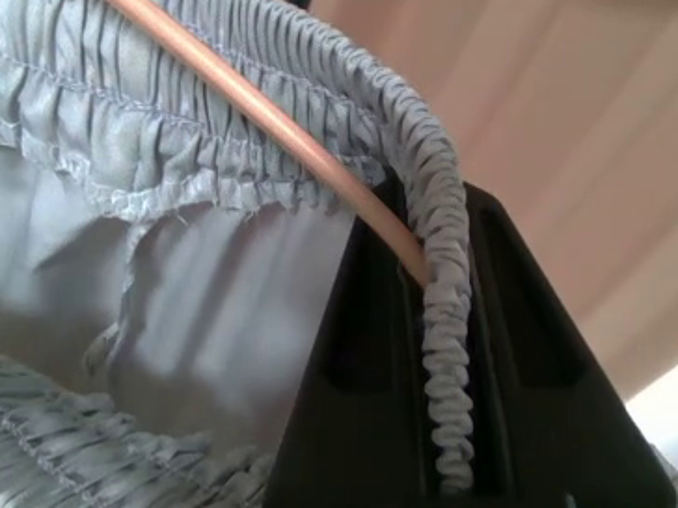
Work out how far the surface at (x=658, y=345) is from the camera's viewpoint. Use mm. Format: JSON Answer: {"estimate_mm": 910}
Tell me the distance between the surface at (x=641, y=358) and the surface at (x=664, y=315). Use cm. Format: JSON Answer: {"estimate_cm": 10.1}
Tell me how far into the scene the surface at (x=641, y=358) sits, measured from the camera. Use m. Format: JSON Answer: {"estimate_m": 0.936}
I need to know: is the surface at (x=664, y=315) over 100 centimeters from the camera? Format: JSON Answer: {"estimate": false}
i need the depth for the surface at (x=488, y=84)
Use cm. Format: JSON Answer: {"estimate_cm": 71.8}
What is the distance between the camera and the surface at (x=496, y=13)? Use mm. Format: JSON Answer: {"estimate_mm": 646}
